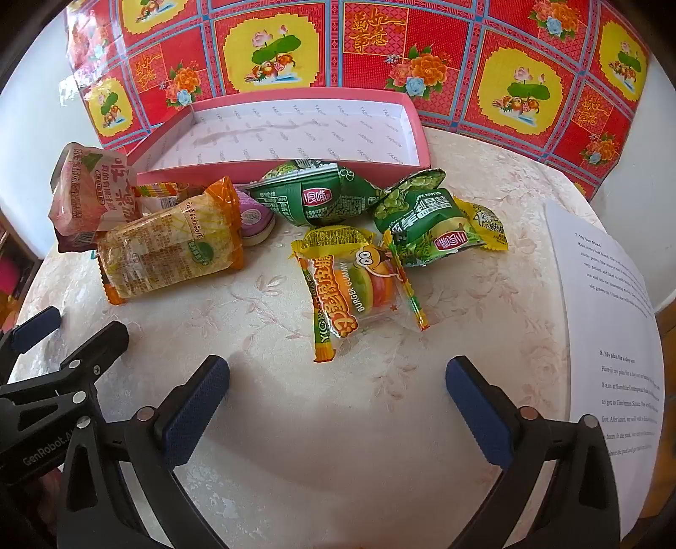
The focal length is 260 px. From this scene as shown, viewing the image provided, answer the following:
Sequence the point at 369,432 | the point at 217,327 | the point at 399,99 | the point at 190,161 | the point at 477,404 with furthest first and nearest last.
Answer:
the point at 399,99, the point at 190,161, the point at 217,327, the point at 369,432, the point at 477,404

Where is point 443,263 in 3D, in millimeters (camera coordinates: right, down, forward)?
(62, -11, 145)

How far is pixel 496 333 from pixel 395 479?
0.091 m

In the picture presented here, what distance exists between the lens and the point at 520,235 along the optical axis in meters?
0.160

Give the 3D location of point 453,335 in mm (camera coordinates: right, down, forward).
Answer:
(59, 27, 122)

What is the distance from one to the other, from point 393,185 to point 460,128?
200 millimetres

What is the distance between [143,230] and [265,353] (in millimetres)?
91

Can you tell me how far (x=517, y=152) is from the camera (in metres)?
0.256

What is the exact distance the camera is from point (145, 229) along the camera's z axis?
0.106 m

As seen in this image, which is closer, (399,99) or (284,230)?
(284,230)

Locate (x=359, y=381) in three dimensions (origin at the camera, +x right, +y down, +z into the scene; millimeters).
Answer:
(9, 44, 110)

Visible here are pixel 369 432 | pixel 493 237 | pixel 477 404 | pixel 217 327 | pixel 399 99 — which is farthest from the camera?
pixel 399 99

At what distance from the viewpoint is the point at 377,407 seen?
10.4cm

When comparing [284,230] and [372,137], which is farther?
[372,137]

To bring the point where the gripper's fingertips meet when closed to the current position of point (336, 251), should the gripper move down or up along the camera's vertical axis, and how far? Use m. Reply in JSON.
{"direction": "up", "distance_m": 0.051}

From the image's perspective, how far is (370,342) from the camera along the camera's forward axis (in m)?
0.120

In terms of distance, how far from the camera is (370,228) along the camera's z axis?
0.508 feet

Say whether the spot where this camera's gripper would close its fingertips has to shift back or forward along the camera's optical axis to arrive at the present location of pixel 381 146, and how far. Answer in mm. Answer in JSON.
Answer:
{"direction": "forward", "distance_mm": 84}

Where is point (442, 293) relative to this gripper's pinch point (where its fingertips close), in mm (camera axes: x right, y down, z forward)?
(55, -31, 5)

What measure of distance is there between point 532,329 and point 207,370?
171mm

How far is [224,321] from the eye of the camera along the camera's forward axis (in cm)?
12.4

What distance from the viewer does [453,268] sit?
0.144 metres

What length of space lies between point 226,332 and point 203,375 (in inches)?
1.46

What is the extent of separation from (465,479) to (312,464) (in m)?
0.071

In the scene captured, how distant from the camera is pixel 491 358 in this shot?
11.4 cm

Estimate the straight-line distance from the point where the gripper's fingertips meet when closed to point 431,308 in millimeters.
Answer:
52

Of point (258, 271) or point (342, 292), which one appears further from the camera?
point (258, 271)
